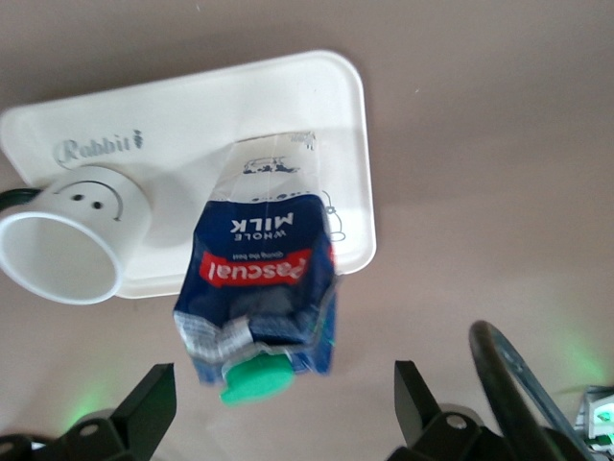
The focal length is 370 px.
Operator: Lateral offset, tool tip to the cup? Answer in inches. Tell me briefly.
Robot: 8 inches to the left, more or less.
Operator: camera to the cup distance pls
Answer in inches. Answer in a sentence.
Robot: The cup sits about 13 inches away.
